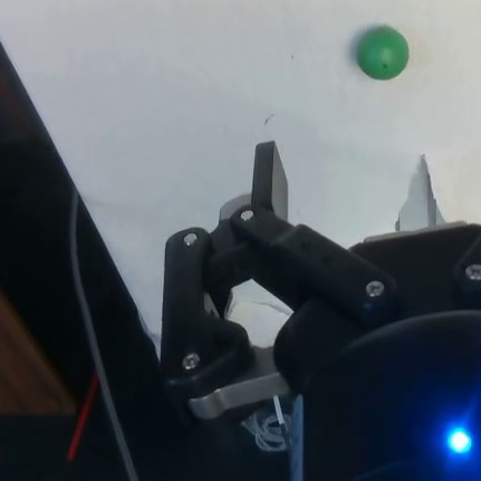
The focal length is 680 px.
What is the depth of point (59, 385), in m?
1.10
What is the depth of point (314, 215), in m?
0.74
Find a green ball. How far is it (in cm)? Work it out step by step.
Position in the image: (383, 48)
Opposite edges: (382, 26), (382, 79)
Size in the image = 79 − 26 = 53 px
True size ≈ 4.3 cm
Distance = focal length × true size / size in the image = 680 × 4.3 / 53 = 55.2 cm
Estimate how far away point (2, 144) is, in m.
1.71
